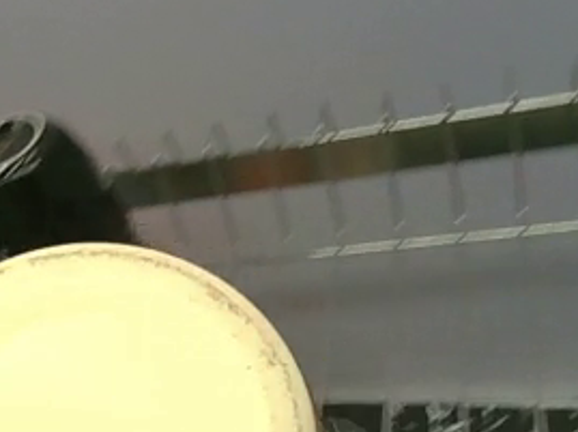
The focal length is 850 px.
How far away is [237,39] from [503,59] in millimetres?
176

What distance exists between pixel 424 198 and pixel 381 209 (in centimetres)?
3.3

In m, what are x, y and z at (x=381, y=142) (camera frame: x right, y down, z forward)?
(0.046, -0.037, 0.463)

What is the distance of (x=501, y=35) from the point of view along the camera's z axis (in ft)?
1.897

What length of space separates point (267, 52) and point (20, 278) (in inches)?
20.01

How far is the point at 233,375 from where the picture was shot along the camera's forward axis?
0.118 m

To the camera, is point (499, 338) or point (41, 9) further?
point (499, 338)

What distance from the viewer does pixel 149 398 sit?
114 millimetres

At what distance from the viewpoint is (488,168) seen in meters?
0.644

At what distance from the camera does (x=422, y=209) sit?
0.673m

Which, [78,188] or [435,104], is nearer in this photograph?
[78,188]

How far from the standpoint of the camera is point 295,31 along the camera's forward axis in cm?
60.3

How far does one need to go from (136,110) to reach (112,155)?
52 millimetres

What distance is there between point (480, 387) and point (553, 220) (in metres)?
0.182

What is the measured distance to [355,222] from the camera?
2.271 feet

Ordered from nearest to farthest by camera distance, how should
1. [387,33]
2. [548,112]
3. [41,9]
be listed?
1. [548,112]
2. [387,33]
3. [41,9]

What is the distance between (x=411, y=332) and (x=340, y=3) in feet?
0.976

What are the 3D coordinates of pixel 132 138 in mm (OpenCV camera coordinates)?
(-127, -62, 687)

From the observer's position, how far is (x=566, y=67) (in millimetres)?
584

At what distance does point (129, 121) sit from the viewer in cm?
67.7

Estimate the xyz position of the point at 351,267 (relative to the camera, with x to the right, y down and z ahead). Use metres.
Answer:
(0.050, 0.044, 0.722)

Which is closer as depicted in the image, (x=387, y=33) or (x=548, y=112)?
(x=548, y=112)

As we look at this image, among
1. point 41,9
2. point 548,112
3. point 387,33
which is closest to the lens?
point 548,112
